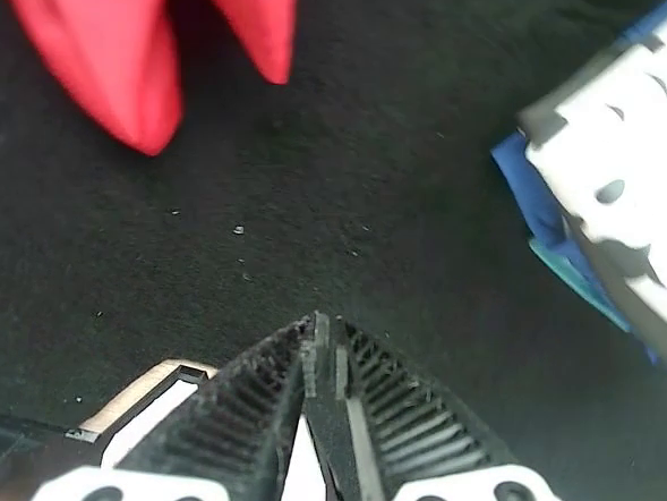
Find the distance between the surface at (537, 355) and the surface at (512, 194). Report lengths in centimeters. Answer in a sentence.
The surface at (537, 355) and the surface at (512, 194) are 8.6 cm apart.
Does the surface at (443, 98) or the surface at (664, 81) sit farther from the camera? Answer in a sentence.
Ranking the surface at (443, 98) and the surface at (664, 81) by depth, the farther comes out as the surface at (443, 98).
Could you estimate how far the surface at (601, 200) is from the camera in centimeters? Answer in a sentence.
The range from the camera to the surface at (601, 200) is 16.8 cm.
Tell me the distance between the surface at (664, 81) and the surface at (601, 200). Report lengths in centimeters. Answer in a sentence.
The 3D distance between the surface at (664, 81) and the surface at (601, 200) comes to 4.0 cm.
